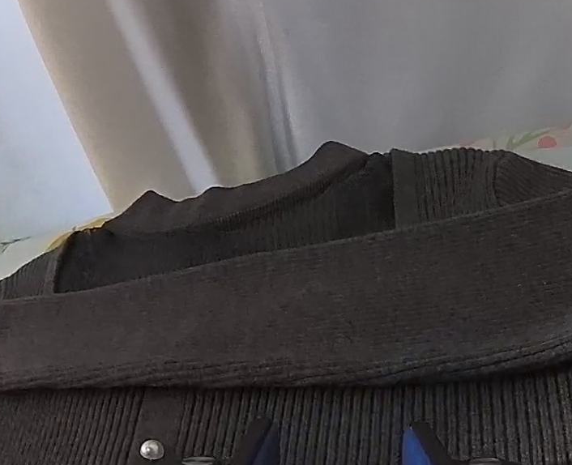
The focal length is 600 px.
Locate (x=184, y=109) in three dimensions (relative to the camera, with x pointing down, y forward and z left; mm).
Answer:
(-88, 426, 73)

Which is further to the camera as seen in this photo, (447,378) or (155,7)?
(155,7)

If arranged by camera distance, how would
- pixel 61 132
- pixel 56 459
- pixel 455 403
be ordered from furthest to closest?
pixel 61 132 → pixel 56 459 → pixel 455 403

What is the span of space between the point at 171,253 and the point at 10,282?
137 mm

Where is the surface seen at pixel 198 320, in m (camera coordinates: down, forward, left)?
(0.042, 0.290, 0.043)

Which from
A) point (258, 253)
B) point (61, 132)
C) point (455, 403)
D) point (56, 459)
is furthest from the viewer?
point (61, 132)

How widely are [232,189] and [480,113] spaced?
0.592 ft

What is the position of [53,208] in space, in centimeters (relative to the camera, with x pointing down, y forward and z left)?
(-2.3, 48.7, 19.7)

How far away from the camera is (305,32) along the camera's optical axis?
1.279 ft

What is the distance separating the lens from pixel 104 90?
40.8 cm

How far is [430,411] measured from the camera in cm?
20.9

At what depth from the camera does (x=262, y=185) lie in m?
0.372

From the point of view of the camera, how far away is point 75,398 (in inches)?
11.11

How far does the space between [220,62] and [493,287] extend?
0.833ft

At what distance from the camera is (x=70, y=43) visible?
38.3cm

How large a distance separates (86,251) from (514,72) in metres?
0.310

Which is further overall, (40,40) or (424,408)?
(40,40)

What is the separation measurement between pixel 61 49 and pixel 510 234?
0.311 meters

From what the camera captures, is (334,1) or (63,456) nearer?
(63,456)

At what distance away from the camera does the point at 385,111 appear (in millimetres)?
416

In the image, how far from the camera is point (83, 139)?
0.430 metres

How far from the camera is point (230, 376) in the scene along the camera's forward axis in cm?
24.8

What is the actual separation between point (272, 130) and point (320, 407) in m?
0.251
